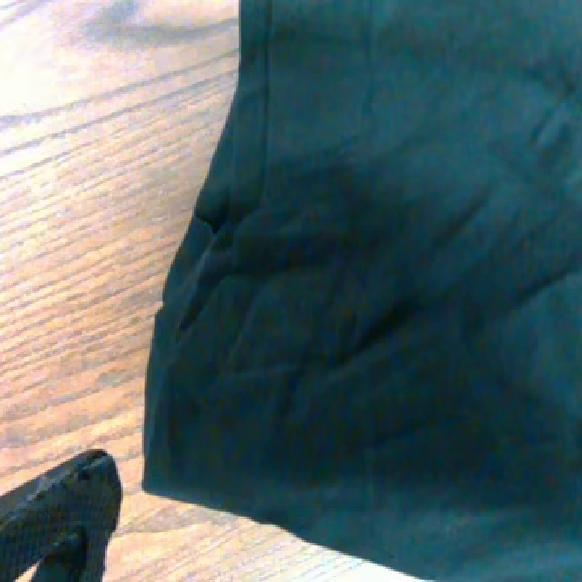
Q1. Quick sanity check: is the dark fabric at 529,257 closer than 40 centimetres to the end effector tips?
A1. yes

